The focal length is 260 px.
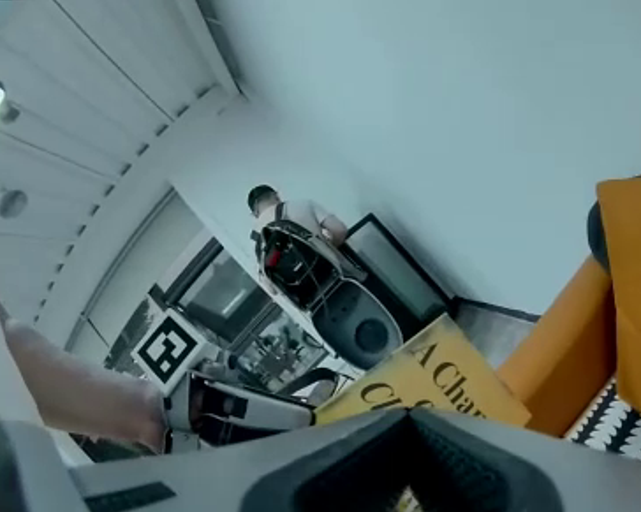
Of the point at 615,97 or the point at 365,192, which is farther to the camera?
the point at 365,192

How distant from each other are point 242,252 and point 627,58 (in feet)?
7.700

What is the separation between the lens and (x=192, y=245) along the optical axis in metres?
2.468

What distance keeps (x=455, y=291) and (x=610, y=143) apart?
4.732ft

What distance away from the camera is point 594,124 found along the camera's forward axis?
10.62 inches

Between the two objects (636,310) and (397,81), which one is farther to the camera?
(397,81)

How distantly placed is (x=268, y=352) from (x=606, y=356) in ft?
7.852

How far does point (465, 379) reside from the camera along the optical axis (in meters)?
0.240

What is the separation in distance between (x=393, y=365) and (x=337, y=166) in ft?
5.257

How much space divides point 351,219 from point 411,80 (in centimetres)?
144.8

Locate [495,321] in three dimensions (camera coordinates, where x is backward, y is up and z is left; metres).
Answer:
(-1.218, -0.365, -0.941)

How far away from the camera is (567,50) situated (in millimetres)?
237

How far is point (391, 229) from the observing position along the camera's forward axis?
67.08 inches

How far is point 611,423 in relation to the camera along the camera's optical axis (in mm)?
209

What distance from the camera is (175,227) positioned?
8.182 ft

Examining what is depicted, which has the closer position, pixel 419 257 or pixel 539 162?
pixel 539 162

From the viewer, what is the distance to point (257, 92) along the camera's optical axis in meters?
1.974

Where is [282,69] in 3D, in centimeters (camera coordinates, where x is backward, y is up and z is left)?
(-129.3, 95.1, 24.8)

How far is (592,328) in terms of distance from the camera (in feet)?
0.942

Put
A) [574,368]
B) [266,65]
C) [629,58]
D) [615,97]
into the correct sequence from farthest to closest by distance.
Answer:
[266,65] → [574,368] → [615,97] → [629,58]

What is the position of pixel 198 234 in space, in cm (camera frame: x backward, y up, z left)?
(-246.7, 19.0, 109.9)

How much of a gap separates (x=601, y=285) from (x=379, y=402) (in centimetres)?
44.5

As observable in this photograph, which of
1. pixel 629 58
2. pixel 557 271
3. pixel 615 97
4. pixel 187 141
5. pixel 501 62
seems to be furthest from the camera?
pixel 187 141
